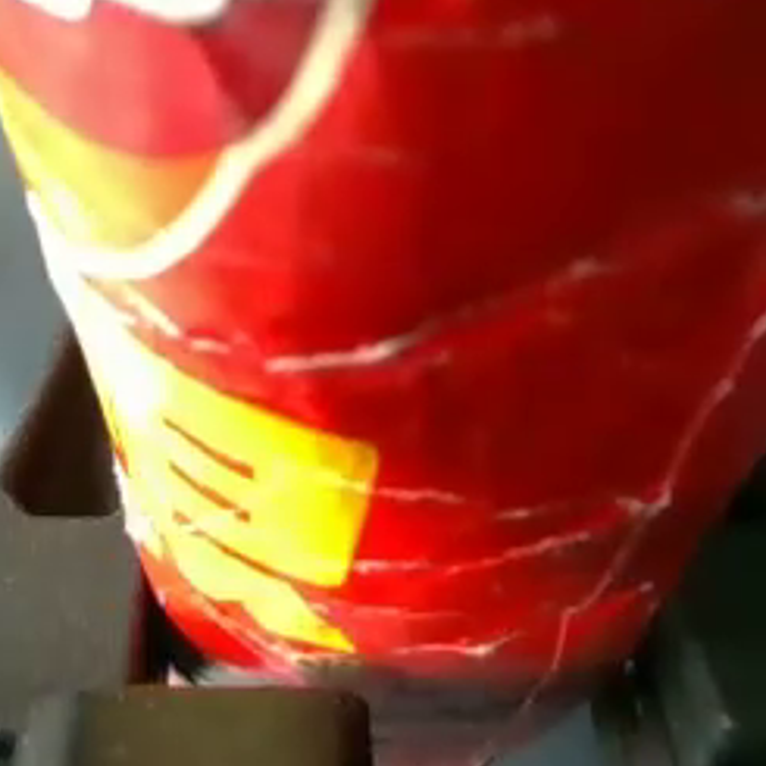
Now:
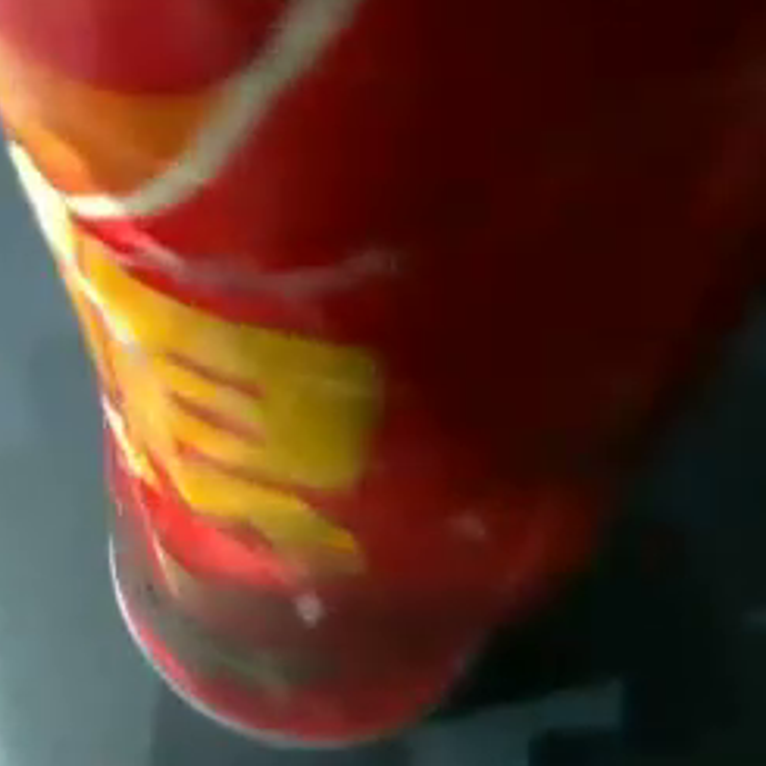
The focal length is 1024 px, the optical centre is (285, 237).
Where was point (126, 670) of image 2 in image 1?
out of view
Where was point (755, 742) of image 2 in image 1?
out of view
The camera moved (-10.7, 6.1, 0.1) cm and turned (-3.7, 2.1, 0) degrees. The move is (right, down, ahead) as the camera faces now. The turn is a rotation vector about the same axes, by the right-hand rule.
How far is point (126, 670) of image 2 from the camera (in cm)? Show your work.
Same point in image 1: out of view, so can't triangulate
Depth ≈ 17.5 cm
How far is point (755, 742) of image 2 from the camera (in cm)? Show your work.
Same point in image 1: out of view, so can't triangulate
Depth ≈ 16.6 cm
